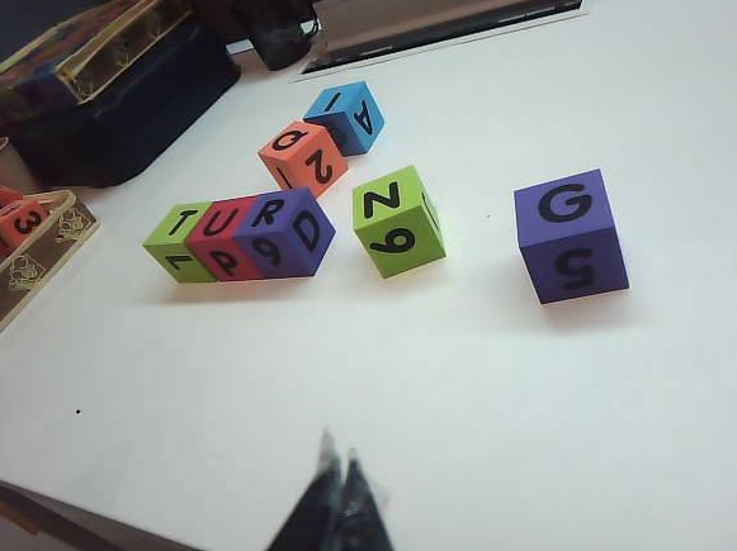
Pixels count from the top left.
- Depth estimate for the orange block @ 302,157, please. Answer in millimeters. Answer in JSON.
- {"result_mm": 516}
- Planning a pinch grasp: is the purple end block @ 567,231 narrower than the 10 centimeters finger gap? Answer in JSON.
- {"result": true}
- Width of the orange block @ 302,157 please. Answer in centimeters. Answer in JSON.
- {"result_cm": 6.6}
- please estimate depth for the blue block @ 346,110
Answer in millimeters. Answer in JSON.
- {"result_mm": 533}
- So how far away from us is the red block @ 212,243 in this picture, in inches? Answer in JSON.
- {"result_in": 18.2}
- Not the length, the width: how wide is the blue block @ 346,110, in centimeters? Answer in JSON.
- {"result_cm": 7.0}
